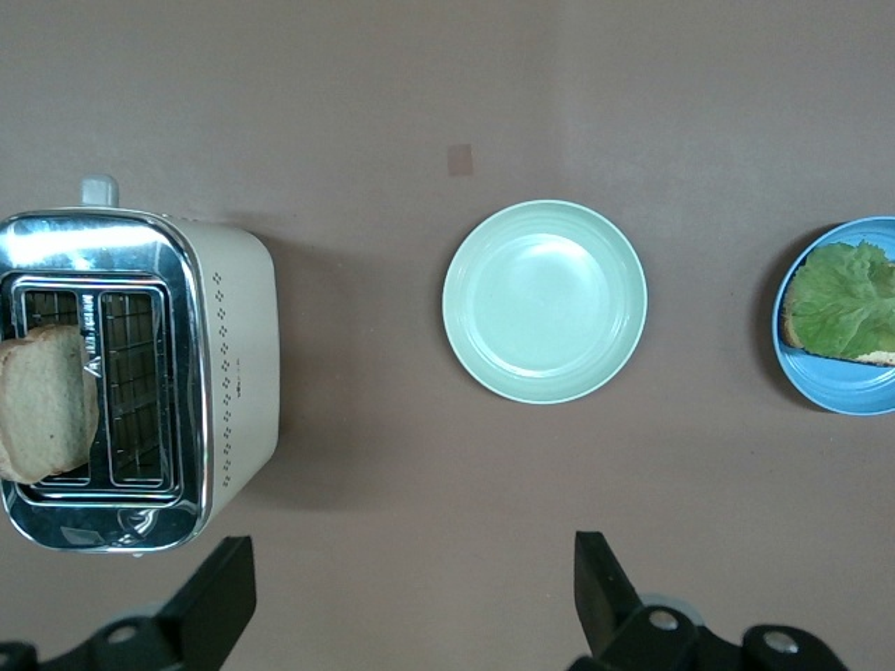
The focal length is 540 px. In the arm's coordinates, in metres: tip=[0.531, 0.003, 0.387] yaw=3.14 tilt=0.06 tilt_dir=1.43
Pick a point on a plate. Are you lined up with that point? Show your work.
Plate: at (546, 285)
Where the gripper would land: (445, 343)
Gap right in the picture ≈ 0.102 m
Gap up in the picture ≈ 0.057 m
Picture right, in the arm's axes = (cos(yaw), sin(yaw)) = (cos(3.14), sin(3.14)) = (-1.000, 0.002)
Picture up, in the arm's axes = (-sin(yaw), cos(yaw)) = (-0.002, -1.000)
Move = gap right × picture right + gap up × picture up = 0.102 × (-1.000, 0.002) + 0.057 × (-0.002, -1.000) = (-0.102, -0.057) m
Goal = tip + move = (0.531, 0.003) + (-0.102, -0.057) = (0.429, -0.054) m
Distance to move = √((-0.102)² + (-0.057)²) = 0.117 m
Lined up (within 0.02 m)? 0.117 ≥ 0.02, so no
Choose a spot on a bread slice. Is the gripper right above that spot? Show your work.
Bread slice: at (48, 392)
Where the gripper would land: (445, 343)
Gap right in the picture ≈ -0.266 m
Gap up in the picture ≈ 0.003 m
Picture right, in the arm's axes = (cos(yaw), sin(yaw)) = (cos(3.14), sin(3.14)) = (-1.000, 0.002)
Picture up, in the arm's axes = (-sin(yaw), cos(yaw)) = (-0.002, -1.000)
Move = gap right × picture right + gap up × picture up = -0.266 × (-1.000, 0.002) + 0.003 × (-0.002, -1.000) = (0.266, -0.004) m
Goal = tip + move = (0.531, 0.003) + (0.266, -0.004) = (0.797, -0.001) m
Distance to move = √(0.266² + (-0.004)²) = 0.266 m
Lined up (within 0.02 m)? 0.266 ≥ 0.02, so no
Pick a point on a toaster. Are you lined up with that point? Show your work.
Toaster: at (169, 297)
Where the gripper would land: (445, 343)
Gap right in the picture ≈ -0.183 m
Gap up in the picture ≈ 0.065 m
Picture right, in the arm's axes = (cos(yaw), sin(yaw)) = (cos(3.14), sin(3.14)) = (-1.000, 0.002)
Picture up, in the arm's axes = (-sin(yaw), cos(yaw)) = (-0.002, -1.000)
Move = gap right × picture right + gap up × picture up = -0.183 × (-1.000, 0.002) + 0.065 × (-0.002, -1.000) = (0.183, -0.065) m
Goal = tip + move = (0.531, 0.003) + (0.183, -0.065) = (0.714, -0.062) m
Distance to move = √(0.183² + (-0.065)²) = 0.194 m
Lined up (within 0.02 m)? 0.194 ≥ 0.02, so no
